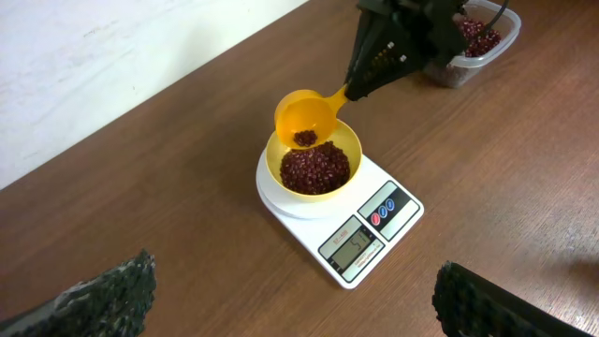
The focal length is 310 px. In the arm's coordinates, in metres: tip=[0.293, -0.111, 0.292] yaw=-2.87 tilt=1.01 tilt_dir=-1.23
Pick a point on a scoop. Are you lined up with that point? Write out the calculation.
Scoop: pixel (304, 118)
Where the gripper would land, going straight down: (324, 332)
Error right in the image ≈ -0.011 m
Error up in the image ≈ 0.195 m
Image right, in the arm's axes = (cos(yaw), sin(yaw)) = (cos(-2.87), sin(-2.87)) = (-0.963, -0.268)
Image up, in the arm's axes = (-sin(yaw), cos(yaw)) = (0.268, -0.963)
Move = error right * image right + error up * image up = -0.011 * (-0.963, -0.268) + 0.195 * (0.268, -0.963) = (0.063, -0.185) m
Target = tip + move = (0.293, -0.111) + (0.063, -0.185) = (0.356, -0.296) m
Distance to move = sqrt(0.063^2 + (-0.185)^2) = 0.195 m
Lined up (within 0.02 m)? 0.195 >= 0.02, so no
